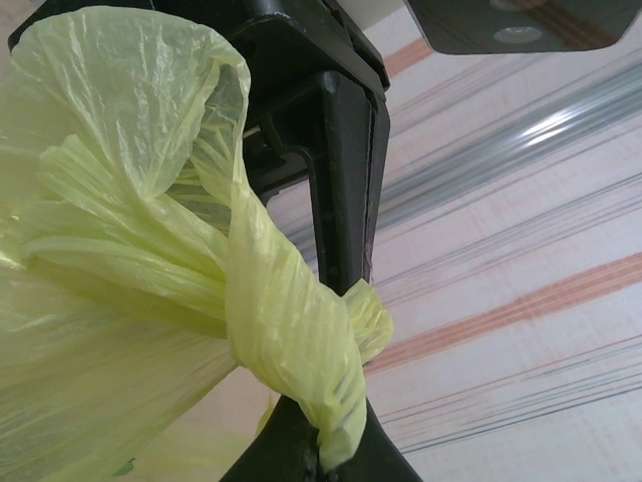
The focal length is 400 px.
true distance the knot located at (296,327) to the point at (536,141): 30 inches
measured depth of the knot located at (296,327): 3 inches
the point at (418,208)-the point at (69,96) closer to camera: The point at (69,96)
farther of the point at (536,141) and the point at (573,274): The point at (536,141)
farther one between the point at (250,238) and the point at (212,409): The point at (212,409)
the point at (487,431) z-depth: 20 inches
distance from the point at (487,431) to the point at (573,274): 10 inches
